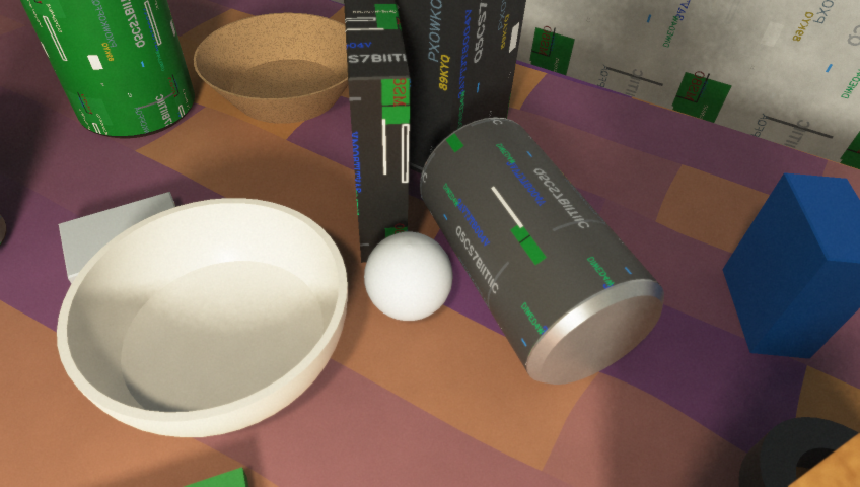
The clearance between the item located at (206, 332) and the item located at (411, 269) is 0.4 inches.
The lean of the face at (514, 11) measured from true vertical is 0°.
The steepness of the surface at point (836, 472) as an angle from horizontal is 90°.
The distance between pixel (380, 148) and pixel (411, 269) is 2.2 inches.
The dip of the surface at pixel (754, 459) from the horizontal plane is 90°.
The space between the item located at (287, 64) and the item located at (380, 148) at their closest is 1.7 inches.
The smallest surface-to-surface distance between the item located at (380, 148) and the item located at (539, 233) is 0.3 inches.
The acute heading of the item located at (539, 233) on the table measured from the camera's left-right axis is 67°.
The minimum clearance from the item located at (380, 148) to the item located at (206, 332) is 0.8 inches.
